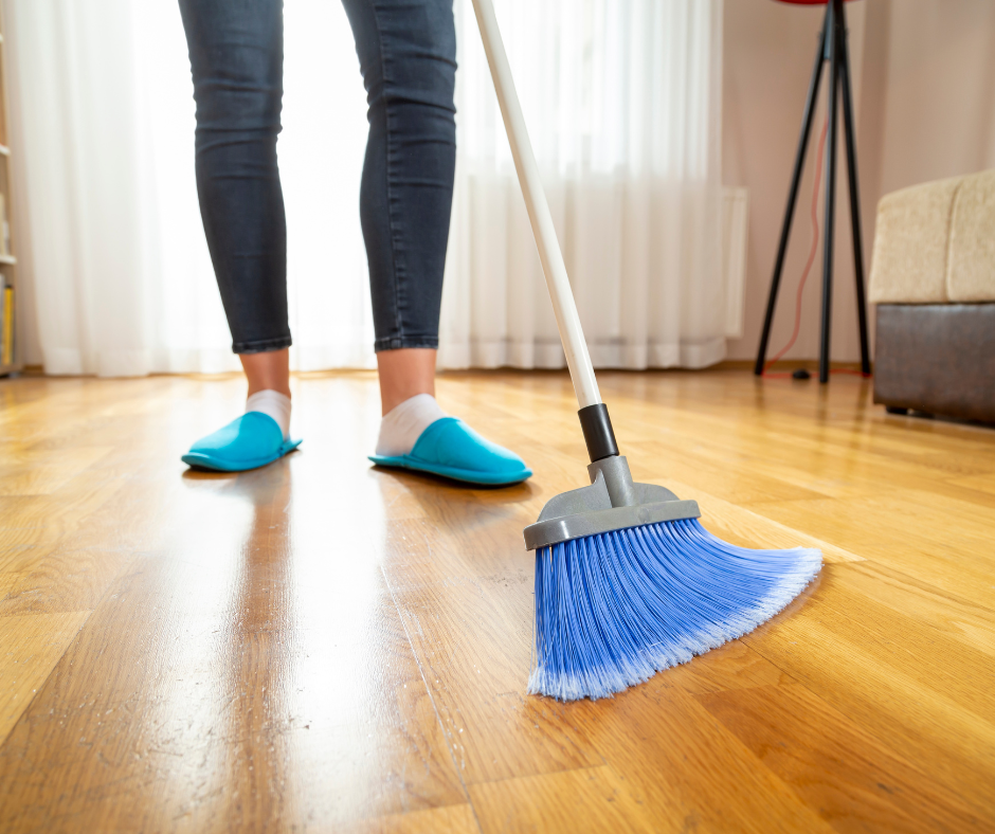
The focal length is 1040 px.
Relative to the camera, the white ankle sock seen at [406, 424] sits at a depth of 1.44 m.
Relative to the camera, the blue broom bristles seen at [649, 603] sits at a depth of 0.92 m.
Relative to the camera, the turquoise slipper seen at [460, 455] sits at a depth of 1.37 m.
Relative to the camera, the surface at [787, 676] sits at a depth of 0.86 m.
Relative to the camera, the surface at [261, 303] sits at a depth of 1.54 m.
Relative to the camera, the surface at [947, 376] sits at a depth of 1.99 m.
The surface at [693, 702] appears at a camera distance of 0.83 m.
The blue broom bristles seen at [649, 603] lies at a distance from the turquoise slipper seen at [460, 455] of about 0.50 m.
